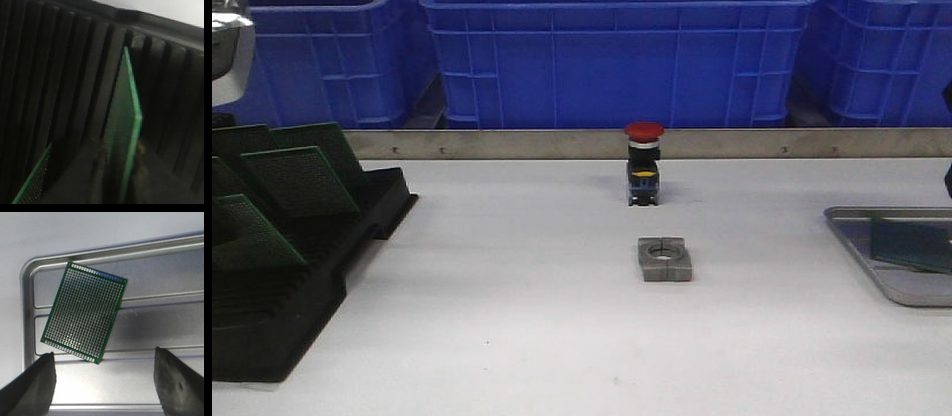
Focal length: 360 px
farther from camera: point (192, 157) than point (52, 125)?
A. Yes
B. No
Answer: B
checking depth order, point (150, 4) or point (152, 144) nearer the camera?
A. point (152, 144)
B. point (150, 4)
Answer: A
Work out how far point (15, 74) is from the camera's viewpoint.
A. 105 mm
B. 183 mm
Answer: B
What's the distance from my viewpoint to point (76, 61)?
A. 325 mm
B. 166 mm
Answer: B
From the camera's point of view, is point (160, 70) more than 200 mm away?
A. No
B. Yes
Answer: A
